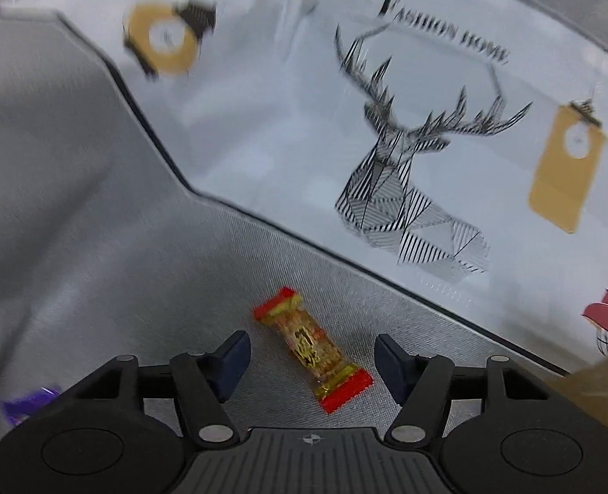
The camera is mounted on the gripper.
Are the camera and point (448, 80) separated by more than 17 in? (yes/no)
no
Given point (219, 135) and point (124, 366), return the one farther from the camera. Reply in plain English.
Of point (219, 135) and point (124, 366), the more remote from the camera is point (219, 135).
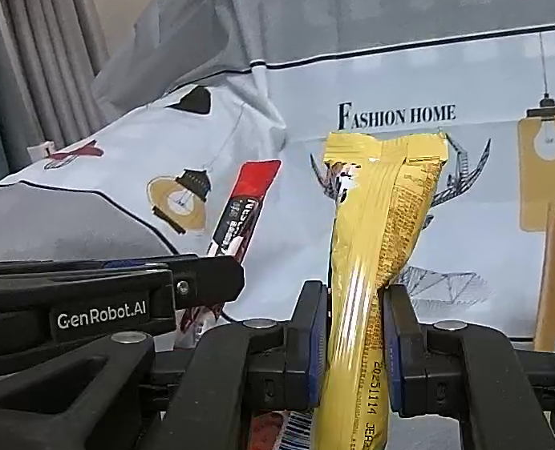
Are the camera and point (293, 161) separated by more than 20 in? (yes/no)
yes
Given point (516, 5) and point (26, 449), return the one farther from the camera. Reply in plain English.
Of point (516, 5) and point (26, 449), the more remote from the camera is point (516, 5).
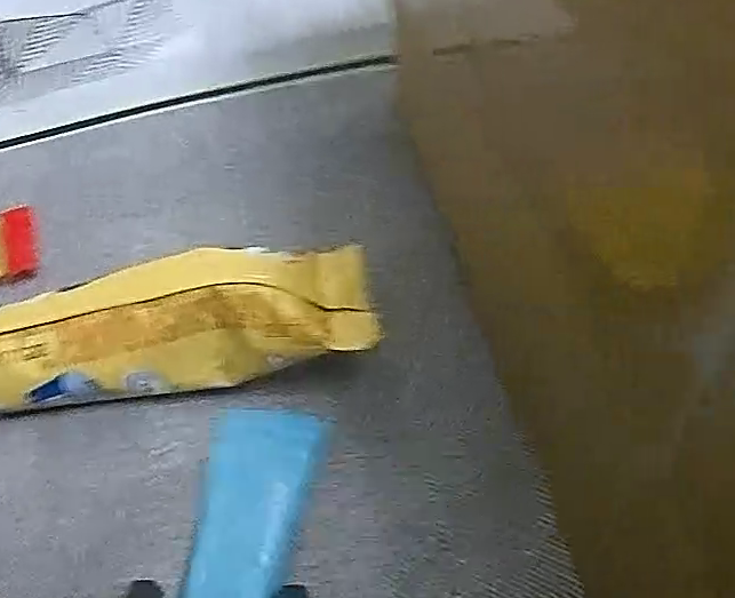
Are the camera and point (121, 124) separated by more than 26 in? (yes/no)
no
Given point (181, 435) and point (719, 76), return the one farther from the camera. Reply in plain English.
Of point (181, 435) and point (719, 76), the more remote from the camera is point (181, 435).
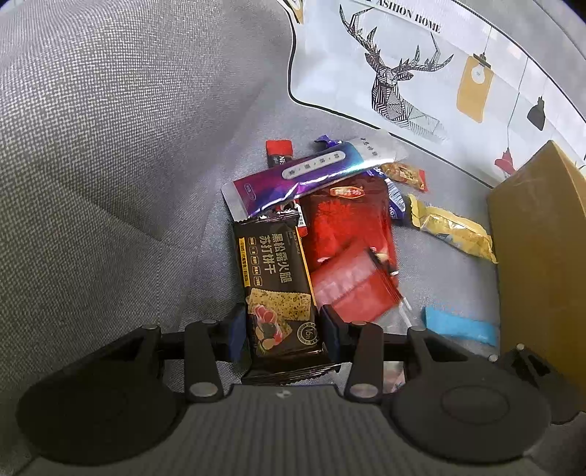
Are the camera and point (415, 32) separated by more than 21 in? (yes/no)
no
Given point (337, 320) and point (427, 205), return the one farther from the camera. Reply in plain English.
Of point (337, 320) and point (427, 205), the more remote from the camera is point (427, 205).
